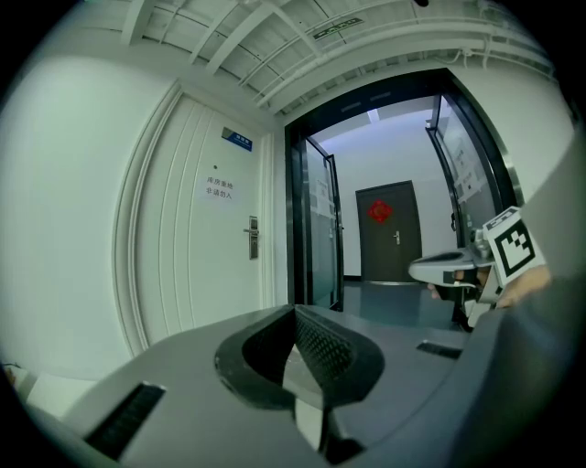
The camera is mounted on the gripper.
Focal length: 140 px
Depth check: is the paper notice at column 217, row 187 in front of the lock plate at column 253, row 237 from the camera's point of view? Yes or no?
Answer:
Yes.
